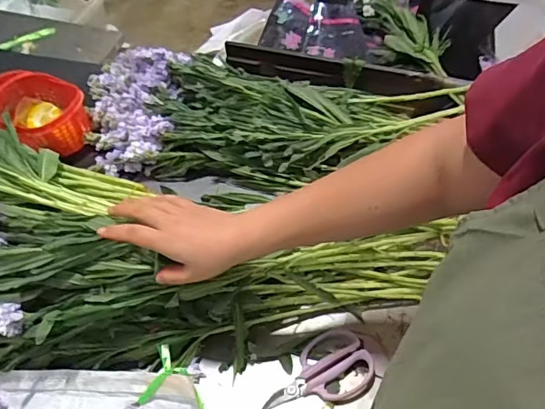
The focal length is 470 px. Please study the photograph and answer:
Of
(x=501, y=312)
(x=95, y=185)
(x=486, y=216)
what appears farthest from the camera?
(x=95, y=185)

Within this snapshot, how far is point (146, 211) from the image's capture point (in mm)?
537

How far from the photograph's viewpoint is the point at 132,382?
0.60 metres

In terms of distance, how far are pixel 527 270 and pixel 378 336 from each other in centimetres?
45.1

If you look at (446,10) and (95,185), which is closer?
(95,185)

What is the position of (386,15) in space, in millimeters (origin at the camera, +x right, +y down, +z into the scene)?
(347, -565, 1511)

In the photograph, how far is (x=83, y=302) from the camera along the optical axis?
569 mm

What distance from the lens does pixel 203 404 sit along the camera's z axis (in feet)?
1.96

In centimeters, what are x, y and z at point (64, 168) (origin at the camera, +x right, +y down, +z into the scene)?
(-36.1, -5.9, 83.1)

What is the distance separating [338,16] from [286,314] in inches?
46.54

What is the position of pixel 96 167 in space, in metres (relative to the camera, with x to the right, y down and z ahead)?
(-0.317, -0.063, 0.857)

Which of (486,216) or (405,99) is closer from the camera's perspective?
(486,216)

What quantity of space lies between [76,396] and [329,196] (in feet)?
1.42

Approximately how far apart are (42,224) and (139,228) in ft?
0.54

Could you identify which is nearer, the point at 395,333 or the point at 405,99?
the point at 395,333

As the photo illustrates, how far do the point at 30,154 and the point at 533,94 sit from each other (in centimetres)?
78.4

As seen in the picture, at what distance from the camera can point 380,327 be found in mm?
658

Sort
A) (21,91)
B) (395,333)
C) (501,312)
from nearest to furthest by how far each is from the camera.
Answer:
(501,312) < (395,333) < (21,91)

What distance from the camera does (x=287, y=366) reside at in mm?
632

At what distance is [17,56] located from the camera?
1.13 m

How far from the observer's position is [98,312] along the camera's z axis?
565mm

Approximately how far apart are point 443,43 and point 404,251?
944 mm

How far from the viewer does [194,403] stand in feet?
1.93
